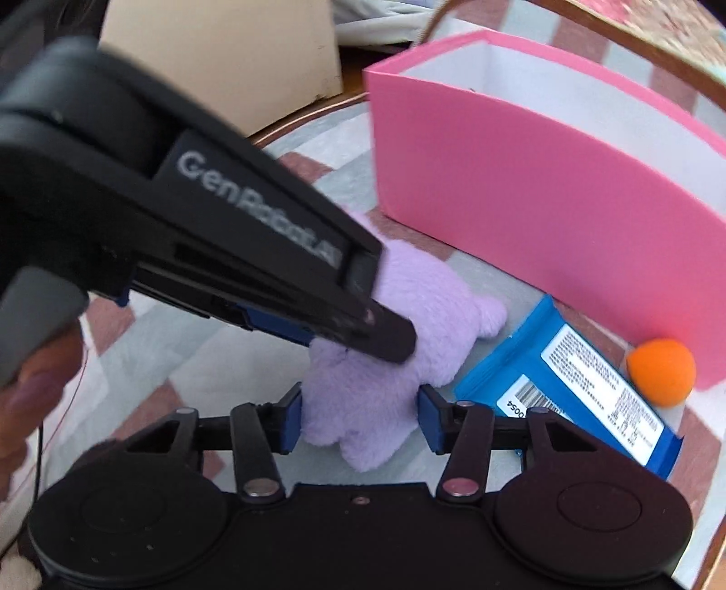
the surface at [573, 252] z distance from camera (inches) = 6.4
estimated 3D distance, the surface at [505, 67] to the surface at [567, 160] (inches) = 8.8
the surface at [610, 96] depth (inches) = 7.9
